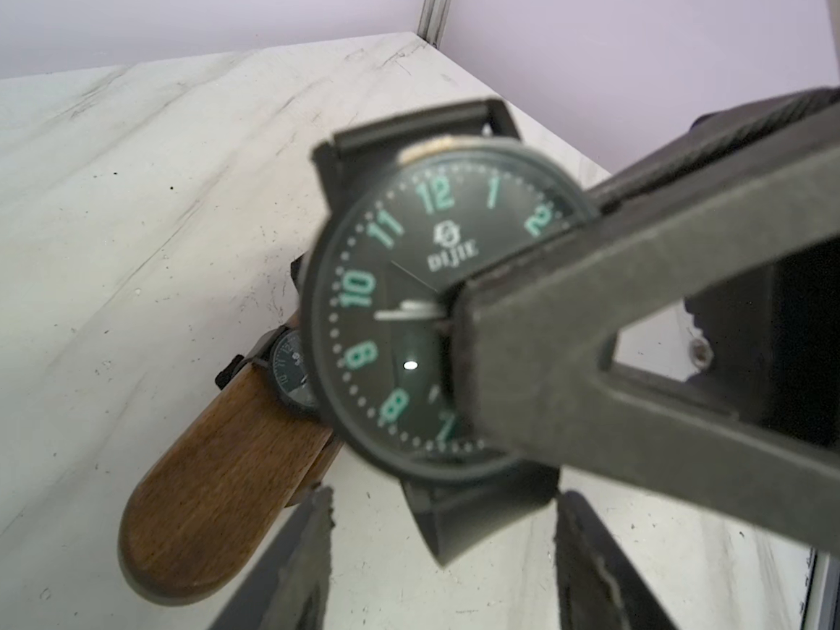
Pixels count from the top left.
[request] For a grab at the centre of this view, which way should the robot correct to get the stand at <218, 483>, right or left?
[reply] left
[request] To find the stand at <218, 483> in a copy of this photo flipped top-to-bottom, should you look on the left or right?
[reply] left
